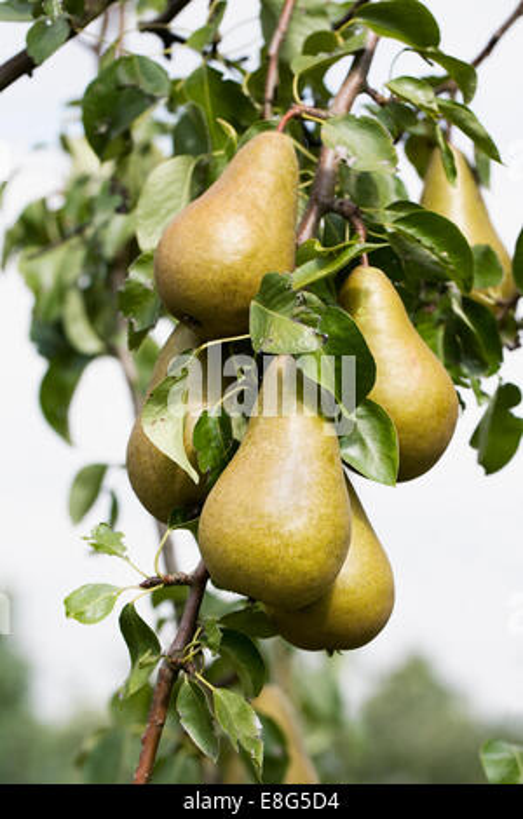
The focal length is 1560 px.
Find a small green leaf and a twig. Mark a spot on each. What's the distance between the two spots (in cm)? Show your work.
Small green leaf: at (163, 199), depth ≈ 86.4 cm
Twig: at (169, 676), depth ≈ 71.1 cm
Offset in the image plane ≈ 23.9 cm
Depth offset = 86.4 − 71.1 = 15.3 cm
Straight-line distance = √(offset in the image plane² + depth offset²) = √(23.9² + 15.3²) = 28.4 cm
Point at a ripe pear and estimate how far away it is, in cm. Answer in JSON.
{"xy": [279, 502], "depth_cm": 66.3}
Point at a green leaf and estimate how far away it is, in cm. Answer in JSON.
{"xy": [169, 419], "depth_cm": 71.0}
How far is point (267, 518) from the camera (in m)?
0.658
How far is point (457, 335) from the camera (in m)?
0.870
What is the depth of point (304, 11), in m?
0.932
